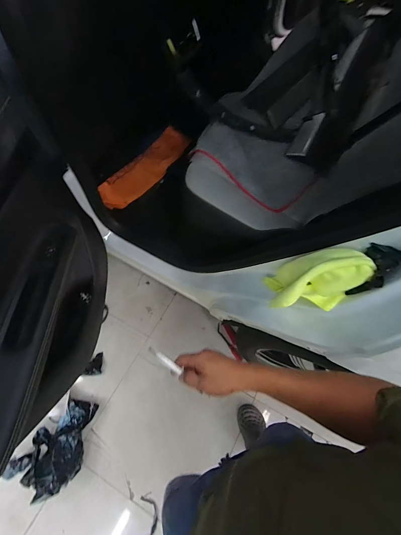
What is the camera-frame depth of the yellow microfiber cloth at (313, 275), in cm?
62.7
